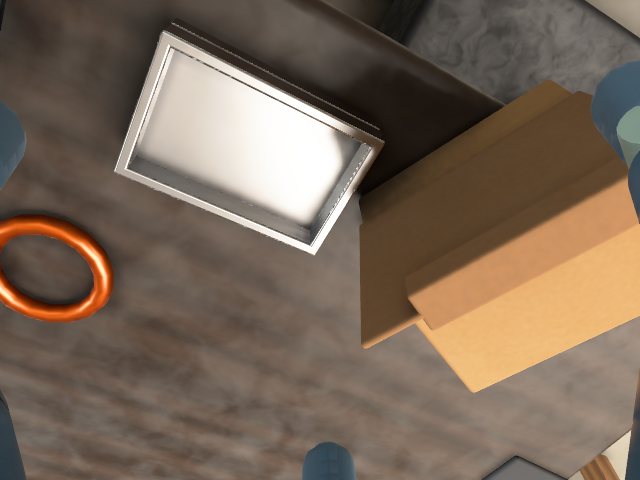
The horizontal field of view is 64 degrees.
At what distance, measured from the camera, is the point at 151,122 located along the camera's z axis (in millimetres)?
341

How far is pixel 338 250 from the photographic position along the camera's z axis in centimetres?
42.3

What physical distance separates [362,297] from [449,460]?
1.350 feet

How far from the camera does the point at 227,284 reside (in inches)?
17.23

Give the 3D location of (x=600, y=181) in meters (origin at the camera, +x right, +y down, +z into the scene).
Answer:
(0.107, -0.022, 0.195)

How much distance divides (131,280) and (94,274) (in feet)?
0.102

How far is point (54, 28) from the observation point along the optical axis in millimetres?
324

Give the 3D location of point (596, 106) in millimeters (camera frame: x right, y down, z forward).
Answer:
(60, -29, 111)

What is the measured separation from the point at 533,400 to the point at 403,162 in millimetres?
316

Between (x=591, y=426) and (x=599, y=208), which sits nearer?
(x=599, y=208)

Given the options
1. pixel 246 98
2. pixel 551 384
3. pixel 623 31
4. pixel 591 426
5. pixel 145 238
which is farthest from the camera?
pixel 623 31

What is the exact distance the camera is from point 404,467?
0.587 metres

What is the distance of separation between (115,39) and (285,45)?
0.110 meters

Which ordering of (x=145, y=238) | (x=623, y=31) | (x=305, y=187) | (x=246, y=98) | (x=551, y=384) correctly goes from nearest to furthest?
1. (x=246, y=98)
2. (x=305, y=187)
3. (x=145, y=238)
4. (x=551, y=384)
5. (x=623, y=31)

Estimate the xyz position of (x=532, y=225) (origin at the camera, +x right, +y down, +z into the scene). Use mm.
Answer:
(83, -6, 199)

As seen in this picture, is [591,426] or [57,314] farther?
[591,426]

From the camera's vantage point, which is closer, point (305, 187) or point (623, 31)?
point (305, 187)

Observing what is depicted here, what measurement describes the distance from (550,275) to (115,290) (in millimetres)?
342

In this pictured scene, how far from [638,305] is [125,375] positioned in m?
0.436

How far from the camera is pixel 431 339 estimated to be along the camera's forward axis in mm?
345

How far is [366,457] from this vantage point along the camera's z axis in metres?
0.575

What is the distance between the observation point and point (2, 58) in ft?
1.092

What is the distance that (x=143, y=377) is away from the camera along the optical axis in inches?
19.44
